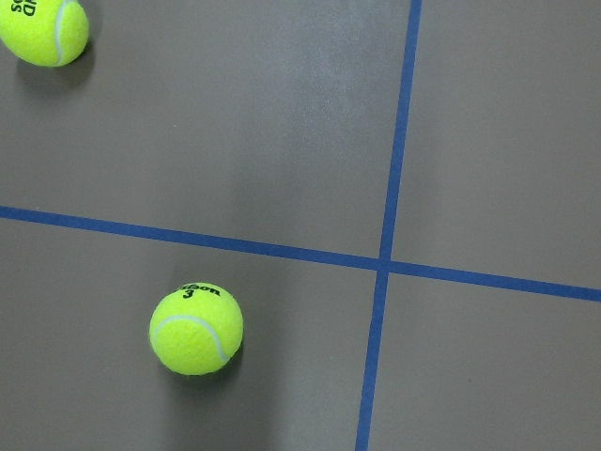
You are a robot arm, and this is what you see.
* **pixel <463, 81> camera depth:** 38.8 cm
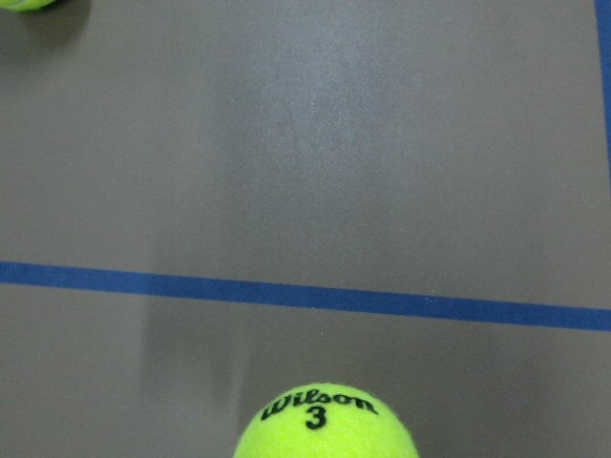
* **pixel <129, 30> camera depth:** 23.4 cm
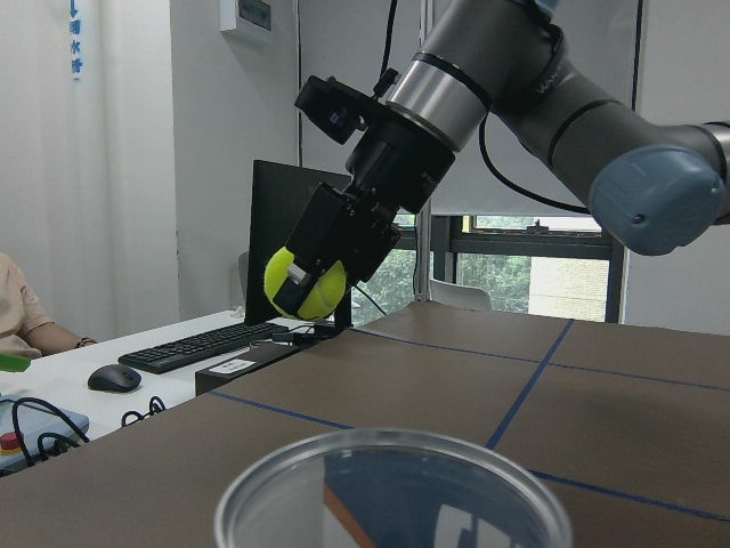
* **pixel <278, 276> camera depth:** 39.5 cm
